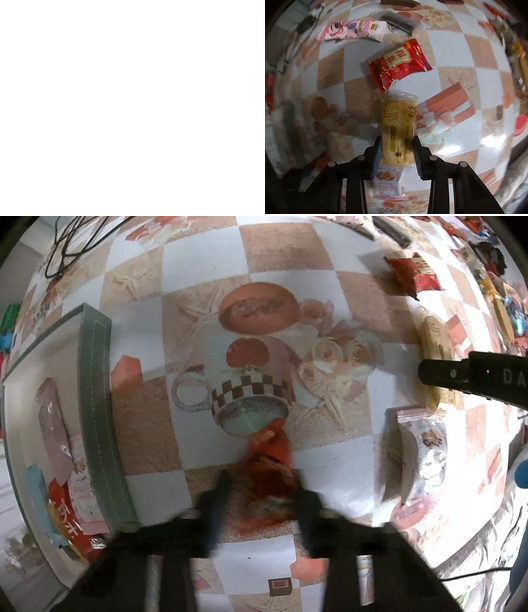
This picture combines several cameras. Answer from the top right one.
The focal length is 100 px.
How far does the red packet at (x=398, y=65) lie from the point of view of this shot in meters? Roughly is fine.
0.11 metres
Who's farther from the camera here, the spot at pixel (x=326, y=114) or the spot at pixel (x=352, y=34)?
The spot at pixel (x=326, y=114)
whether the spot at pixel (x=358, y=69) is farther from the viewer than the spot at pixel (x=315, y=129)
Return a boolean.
False
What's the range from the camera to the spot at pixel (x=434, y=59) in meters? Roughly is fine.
0.11 metres
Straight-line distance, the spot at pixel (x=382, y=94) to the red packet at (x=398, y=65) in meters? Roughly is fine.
0.04 metres
